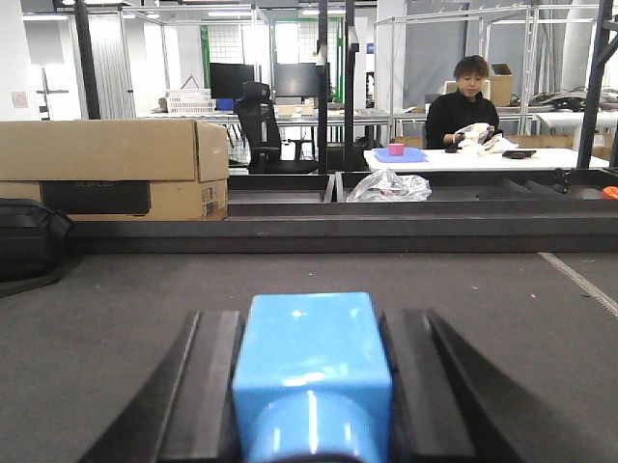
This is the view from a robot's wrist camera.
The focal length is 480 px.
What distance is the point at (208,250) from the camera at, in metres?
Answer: 1.033 metres
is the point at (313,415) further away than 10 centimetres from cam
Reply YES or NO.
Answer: NO
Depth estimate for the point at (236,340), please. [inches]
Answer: 3.8 inches
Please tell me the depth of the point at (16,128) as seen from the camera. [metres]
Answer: 1.008 metres
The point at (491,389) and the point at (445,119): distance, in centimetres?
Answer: 280.2 centimetres
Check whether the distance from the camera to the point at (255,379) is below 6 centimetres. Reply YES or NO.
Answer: NO
